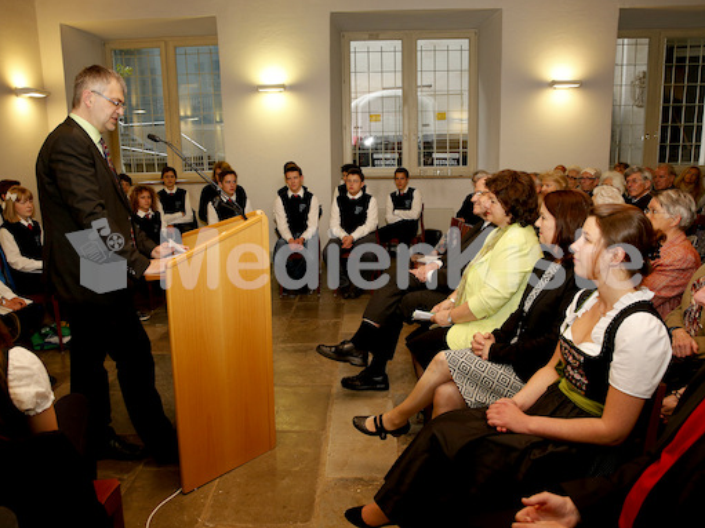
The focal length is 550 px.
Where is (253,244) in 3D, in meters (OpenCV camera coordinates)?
(-0.40, -0.08, 2.23)

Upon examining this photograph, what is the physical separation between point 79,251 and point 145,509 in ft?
3.37

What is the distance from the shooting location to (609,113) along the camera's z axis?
687 centimetres

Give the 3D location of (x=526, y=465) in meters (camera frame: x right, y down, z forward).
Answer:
(0.47, 0.55, 1.51)

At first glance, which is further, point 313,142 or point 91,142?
point 313,142

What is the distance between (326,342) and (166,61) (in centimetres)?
561

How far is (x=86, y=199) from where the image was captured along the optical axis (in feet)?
6.74

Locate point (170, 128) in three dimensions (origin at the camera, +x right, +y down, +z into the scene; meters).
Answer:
(-2.60, -1.93, 7.91)

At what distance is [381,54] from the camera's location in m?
7.71

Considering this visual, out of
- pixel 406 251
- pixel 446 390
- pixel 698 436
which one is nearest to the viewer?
pixel 698 436

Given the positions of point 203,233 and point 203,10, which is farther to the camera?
point 203,10

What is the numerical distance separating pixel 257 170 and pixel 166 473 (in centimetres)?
519

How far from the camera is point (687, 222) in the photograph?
2612mm

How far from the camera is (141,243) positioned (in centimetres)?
253

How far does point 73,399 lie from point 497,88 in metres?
6.44

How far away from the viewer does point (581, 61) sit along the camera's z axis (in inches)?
264

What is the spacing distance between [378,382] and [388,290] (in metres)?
0.54

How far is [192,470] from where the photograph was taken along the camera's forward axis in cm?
218

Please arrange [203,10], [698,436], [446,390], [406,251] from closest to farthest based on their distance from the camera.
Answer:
[698,436]
[446,390]
[406,251]
[203,10]

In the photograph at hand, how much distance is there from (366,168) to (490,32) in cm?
241

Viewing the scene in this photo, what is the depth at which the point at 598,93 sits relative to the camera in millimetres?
6816

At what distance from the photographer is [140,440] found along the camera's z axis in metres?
2.70

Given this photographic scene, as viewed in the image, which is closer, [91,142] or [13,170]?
[91,142]
